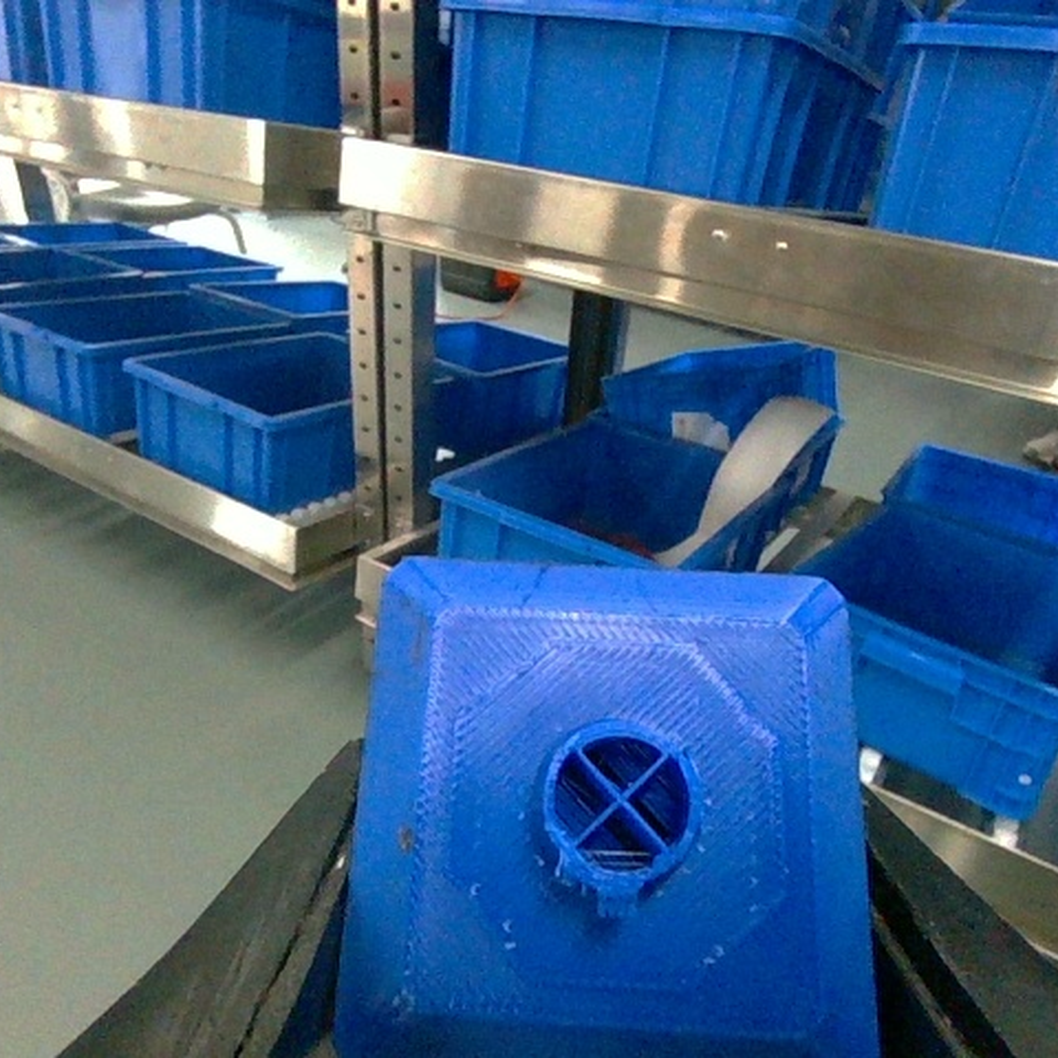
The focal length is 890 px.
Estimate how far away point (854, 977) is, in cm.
7.1
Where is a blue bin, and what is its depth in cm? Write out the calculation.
Position in the image: (609, 854)
Edge pixels: (358, 808), (858, 808)
Size in the image = 858 - 358 = 500 px
Real size: about 4.2 cm
Distance = focal length * real size / size in the image = 890 * 4.2 / 500 = 7.5 cm
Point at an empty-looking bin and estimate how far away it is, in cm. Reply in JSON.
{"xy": [250, 417], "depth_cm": 128.8}
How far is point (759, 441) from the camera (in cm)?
136.0
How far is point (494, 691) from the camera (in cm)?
7.4
